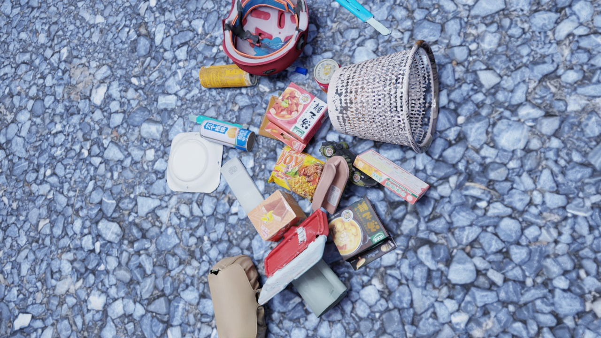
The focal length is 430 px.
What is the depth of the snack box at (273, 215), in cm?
99.6
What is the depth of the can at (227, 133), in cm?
109.0
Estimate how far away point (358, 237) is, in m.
0.929
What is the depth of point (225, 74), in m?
1.096
